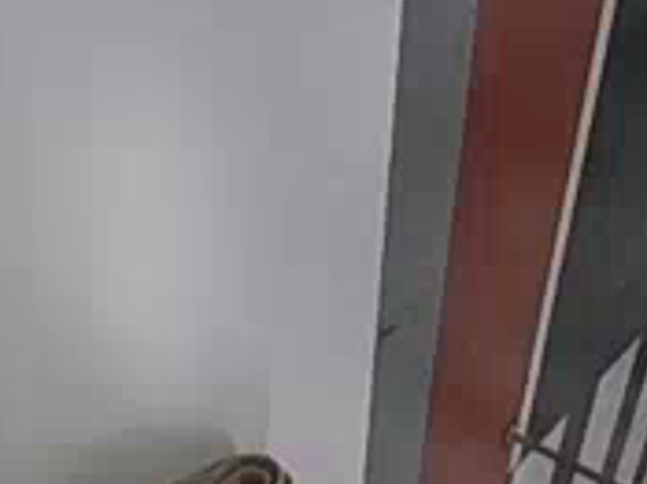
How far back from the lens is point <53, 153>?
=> roughly 0.30 m
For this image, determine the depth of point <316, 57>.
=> roughly 0.41 m
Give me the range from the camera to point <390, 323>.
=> roughly 2.36 m
